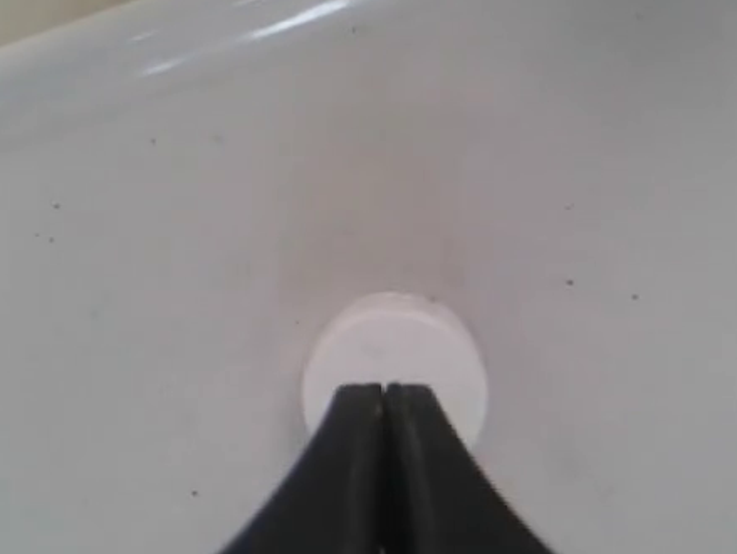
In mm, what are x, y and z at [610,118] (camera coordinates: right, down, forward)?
(48, -32, 163)

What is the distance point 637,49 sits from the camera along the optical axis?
0.517 feet

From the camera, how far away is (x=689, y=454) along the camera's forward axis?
0.18 m

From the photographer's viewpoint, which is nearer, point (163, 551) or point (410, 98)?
point (410, 98)

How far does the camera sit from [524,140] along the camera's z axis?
0.542 ft

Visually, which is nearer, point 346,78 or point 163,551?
point 346,78

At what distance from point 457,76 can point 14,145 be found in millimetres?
89

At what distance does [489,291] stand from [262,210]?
50 mm

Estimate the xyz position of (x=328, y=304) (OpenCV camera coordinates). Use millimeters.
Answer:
(-8, 6, 173)

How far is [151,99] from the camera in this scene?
0.16 meters

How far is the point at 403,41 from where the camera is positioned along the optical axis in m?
0.16

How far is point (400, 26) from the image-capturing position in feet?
0.52

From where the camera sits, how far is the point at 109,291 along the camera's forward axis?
0.559 feet

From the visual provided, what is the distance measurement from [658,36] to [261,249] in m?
0.09

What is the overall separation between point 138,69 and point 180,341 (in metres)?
0.06

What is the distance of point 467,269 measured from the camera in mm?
173

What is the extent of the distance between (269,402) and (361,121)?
62 millimetres

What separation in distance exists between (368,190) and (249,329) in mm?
38

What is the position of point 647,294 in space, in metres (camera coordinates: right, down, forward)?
(0.058, 0.004, 0.172)

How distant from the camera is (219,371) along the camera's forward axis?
0.17 meters
